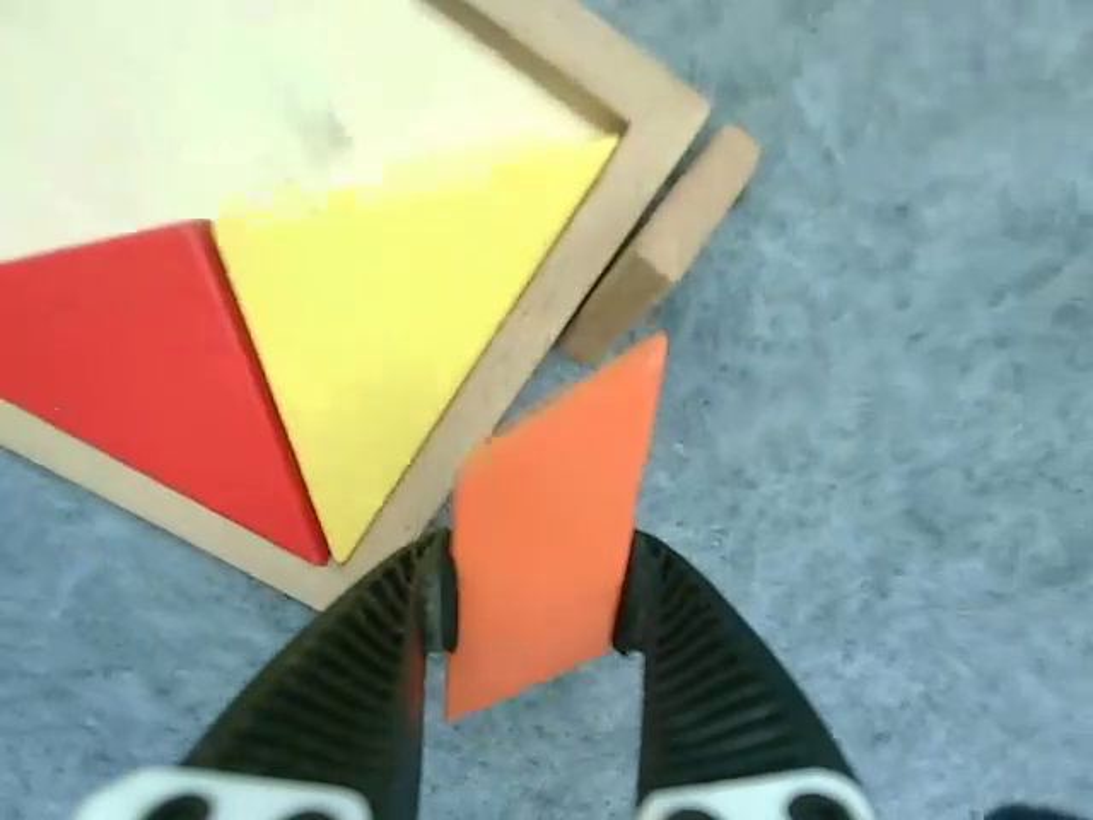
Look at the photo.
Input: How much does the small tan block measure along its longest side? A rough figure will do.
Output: 5 cm.
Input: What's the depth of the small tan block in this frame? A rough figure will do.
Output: 12 cm.
